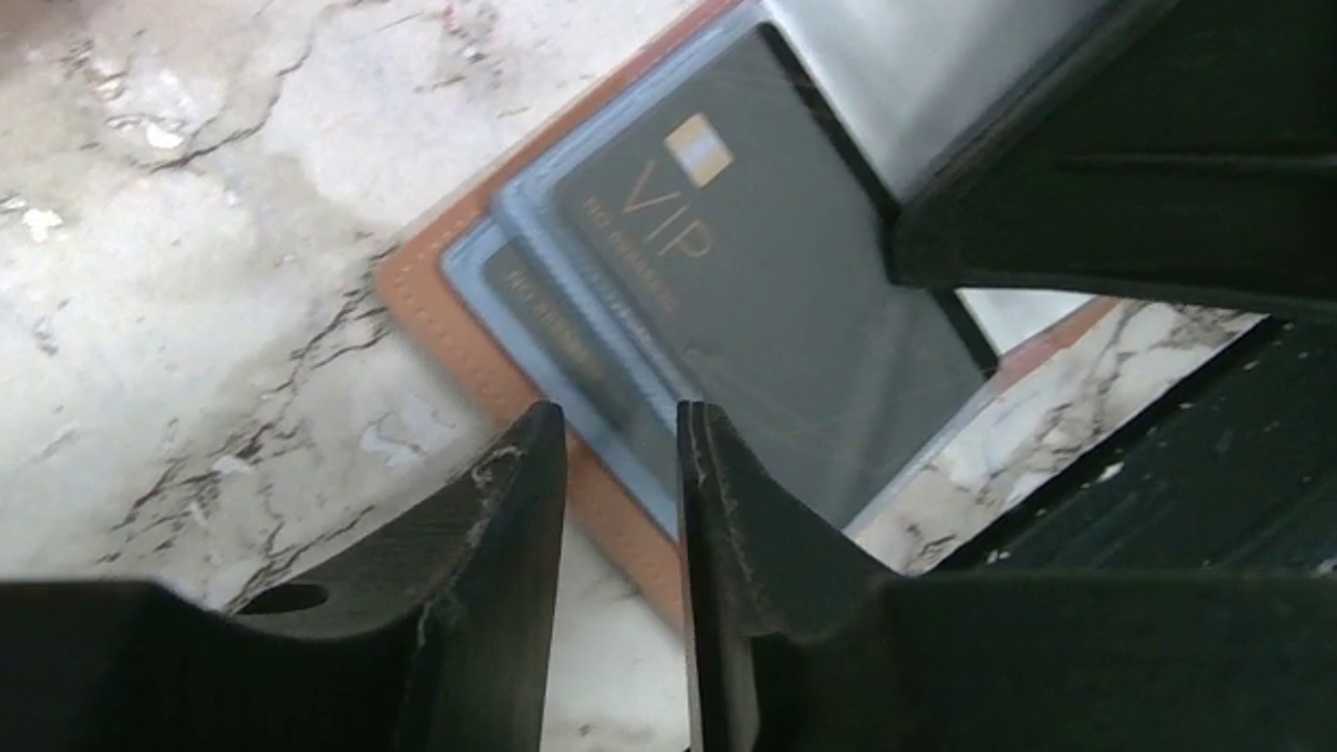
Q1. If you measured the dark VIP credit card at (721, 207) with a tape, what would you get along its longest side?
A1. 0.089 m

Q2. Determine whether the dark VIP credit card at (721, 207) is wider than 0.1 m.
A2. no

